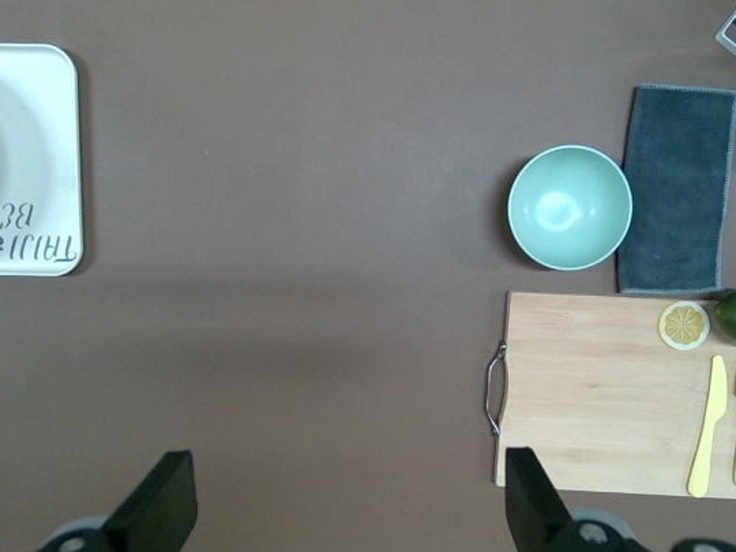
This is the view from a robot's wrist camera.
Prompt: Could you check which is nearer to the camera, the point at [138, 547] or the point at [179, 329]? Use a full sentence.
Response: The point at [138, 547] and the point at [179, 329] differ in depth, and the closer of them is the point at [138, 547].

Prompt: Estimate the distance between the camera and the cutting board at [615, 393]. Give it in inches. Use a full sentence.
Response: The z-distance from the camera to the cutting board at [615, 393] is 24.1 inches.

Prompt: what is distance between the point at [682, 522] and the cutting board at [615, 393]
Give it in inches. Use a full sentence.
Response: From the point at [682, 522] to the cutting board at [615, 393] it is 7.4 inches.

Prompt: What's the camera's distance to the point at [453, 514] in inches? Use a full sentence.
Response: The point at [453, 514] sits 25.5 inches from the camera.

